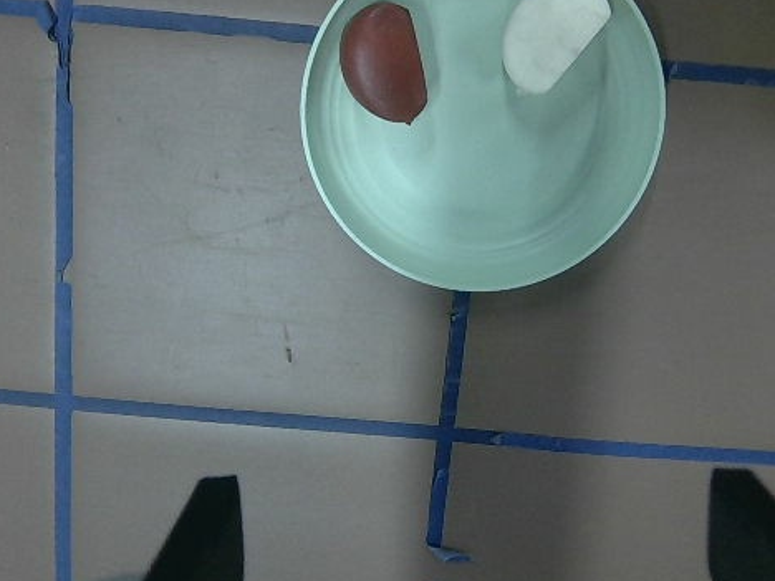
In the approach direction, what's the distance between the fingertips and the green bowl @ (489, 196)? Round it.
30 cm.
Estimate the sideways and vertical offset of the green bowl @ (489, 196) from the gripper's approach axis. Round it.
3 cm to the right, then 4 cm up.
